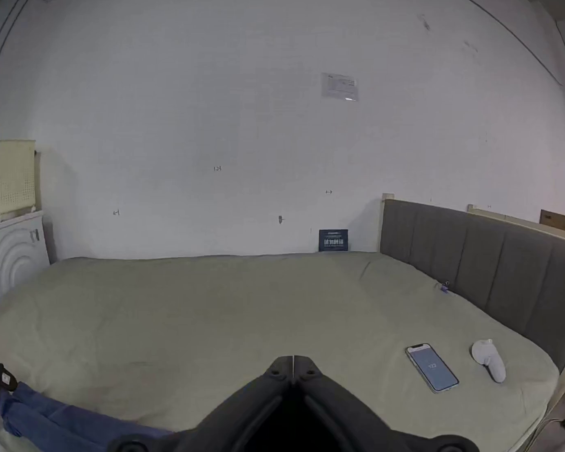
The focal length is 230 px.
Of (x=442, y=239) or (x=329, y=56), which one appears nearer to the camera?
(x=442, y=239)

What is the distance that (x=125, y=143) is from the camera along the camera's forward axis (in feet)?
3.627

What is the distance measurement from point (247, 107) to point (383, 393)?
4.357 ft

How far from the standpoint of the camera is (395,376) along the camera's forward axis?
0.360m

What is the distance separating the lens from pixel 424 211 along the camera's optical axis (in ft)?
2.865

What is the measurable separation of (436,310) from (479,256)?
0.229 m

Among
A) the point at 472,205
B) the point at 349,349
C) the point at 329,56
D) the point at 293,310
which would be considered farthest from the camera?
the point at 472,205

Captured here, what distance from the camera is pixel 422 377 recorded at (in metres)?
0.343

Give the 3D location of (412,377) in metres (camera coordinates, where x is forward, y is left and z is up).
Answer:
(0.348, -0.263, -0.299)

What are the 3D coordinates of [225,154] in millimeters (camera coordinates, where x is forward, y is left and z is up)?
(1196, 306, 386)

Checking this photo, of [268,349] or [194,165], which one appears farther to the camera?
[194,165]

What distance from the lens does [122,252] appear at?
47.20 inches

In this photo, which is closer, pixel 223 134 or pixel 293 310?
pixel 293 310

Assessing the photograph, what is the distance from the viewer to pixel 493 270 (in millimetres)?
487

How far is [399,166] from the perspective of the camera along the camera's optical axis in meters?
1.315

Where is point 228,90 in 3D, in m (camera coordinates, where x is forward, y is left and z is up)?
(1.136, 0.302, 0.755)

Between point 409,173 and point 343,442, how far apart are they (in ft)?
5.136

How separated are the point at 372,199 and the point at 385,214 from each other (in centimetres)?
13.8

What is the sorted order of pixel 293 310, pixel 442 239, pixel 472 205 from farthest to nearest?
pixel 472 205, pixel 442 239, pixel 293 310

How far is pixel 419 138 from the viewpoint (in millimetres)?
1298

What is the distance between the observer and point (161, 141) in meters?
1.138

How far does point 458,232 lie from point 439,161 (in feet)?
3.132

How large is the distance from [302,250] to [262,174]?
485mm
